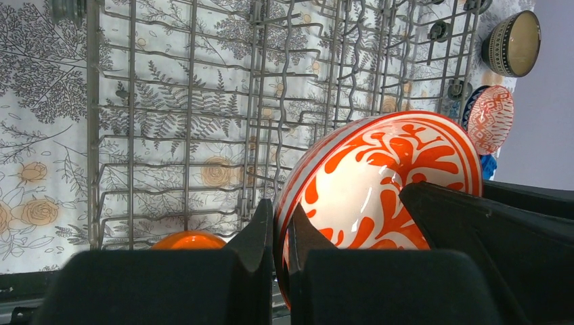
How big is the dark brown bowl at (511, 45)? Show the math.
Physical size ≈ 11.6 cm
Edges: (492, 69), (539, 22)
Apparent size = √((539 − 492)² + (69 − 22)²) = 66 px
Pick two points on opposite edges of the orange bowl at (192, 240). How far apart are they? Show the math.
Physical size ≈ 5.9 cm
Edges: (161, 240), (222, 240)
Apparent size = 222 − 161 = 61 px
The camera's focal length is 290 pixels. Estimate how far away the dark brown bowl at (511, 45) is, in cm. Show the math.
Distance = focal length × physical size ÷ apparent size = 290 × 11.6 ÷ 66 = 51.0 cm
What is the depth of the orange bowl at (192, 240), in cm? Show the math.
Distance = focal length × physical size ÷ apparent size = 290 × 5.9 ÷ 61 = 28.0 cm
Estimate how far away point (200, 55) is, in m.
0.32
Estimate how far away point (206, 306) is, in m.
0.03
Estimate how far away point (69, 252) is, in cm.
29.5
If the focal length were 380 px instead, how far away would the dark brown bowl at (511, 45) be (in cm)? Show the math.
Distance = focal length × physical size ÷ apparent size = 380 × 11.6 ÷ 66 = 66.8 cm
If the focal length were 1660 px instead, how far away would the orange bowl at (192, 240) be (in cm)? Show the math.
Distance = focal length × physical size ÷ apparent size = 1660 × 5.9 ÷ 61 = 160.6 cm
